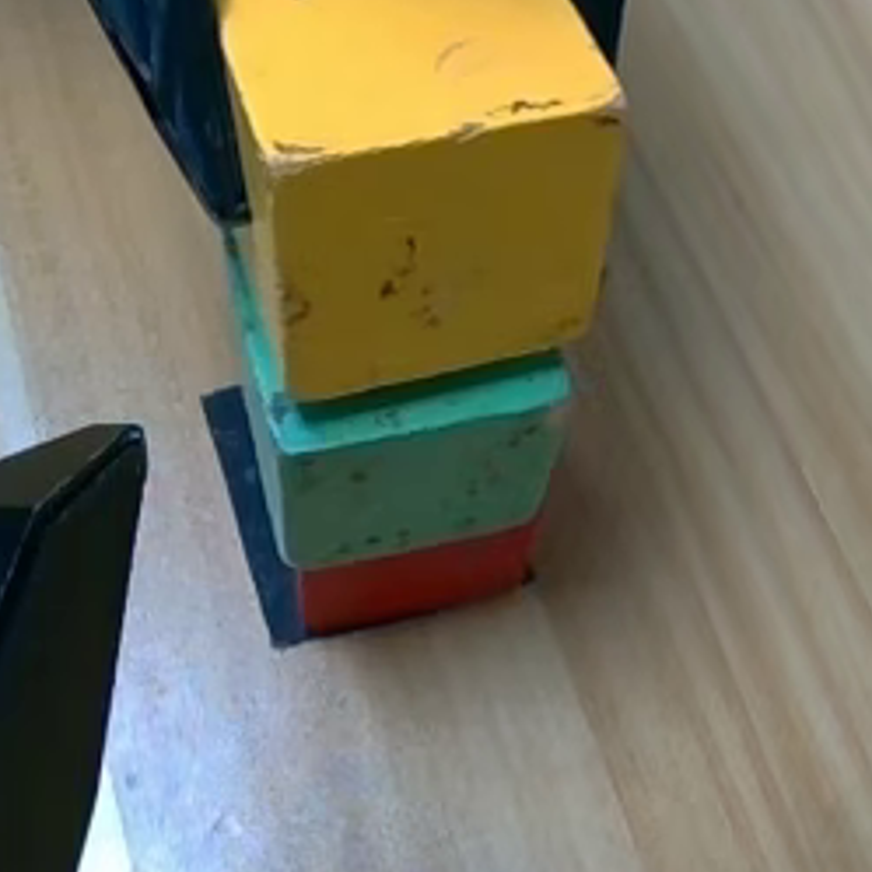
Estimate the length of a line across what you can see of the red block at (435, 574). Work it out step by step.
Actual size ≈ 4.0 cm
Edge pixels: (299, 609), (534, 550)
Size in pixels = √((534 − 299)² + (609 − 550)²) = 242 px
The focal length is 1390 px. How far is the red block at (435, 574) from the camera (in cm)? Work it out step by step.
Distance = focal length × actual size ÷ size in pixels = 1390 × 4.0 ÷ 242 = 23.0 cm
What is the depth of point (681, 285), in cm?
27.8
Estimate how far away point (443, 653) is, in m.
0.238
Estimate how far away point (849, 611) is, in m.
0.245
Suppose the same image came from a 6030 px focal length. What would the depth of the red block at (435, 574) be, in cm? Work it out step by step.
Distance = focal length × actual size ÷ size in pixels = 6030 × 4.0 ÷ 242 = 99.7 cm
